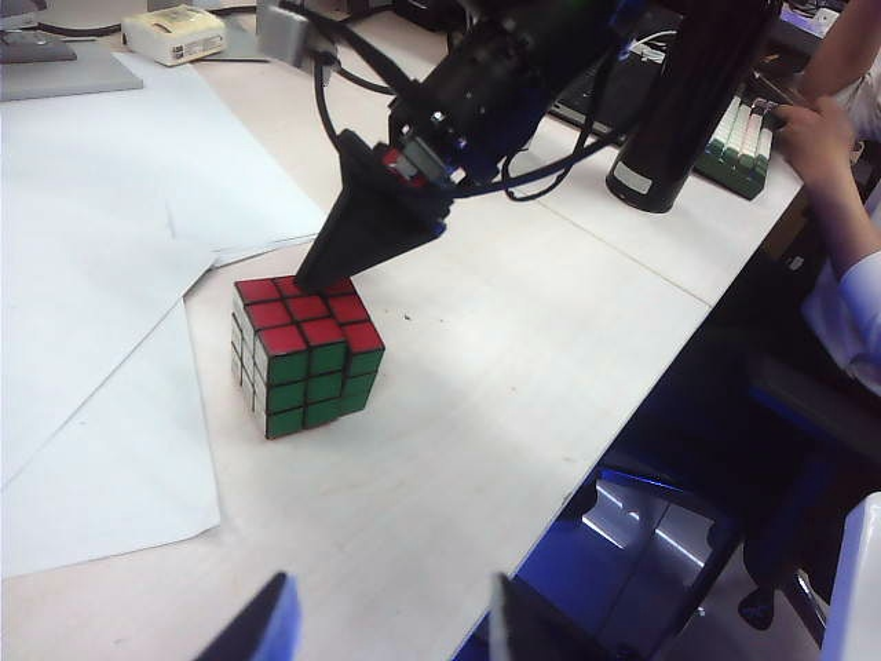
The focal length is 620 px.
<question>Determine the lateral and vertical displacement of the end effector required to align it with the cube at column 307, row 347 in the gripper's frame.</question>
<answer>Move the gripper 5.8 centimeters to the left and 6.5 centimeters down.</answer>
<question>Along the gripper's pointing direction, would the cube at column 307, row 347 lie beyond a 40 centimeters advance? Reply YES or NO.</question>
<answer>NO</answer>
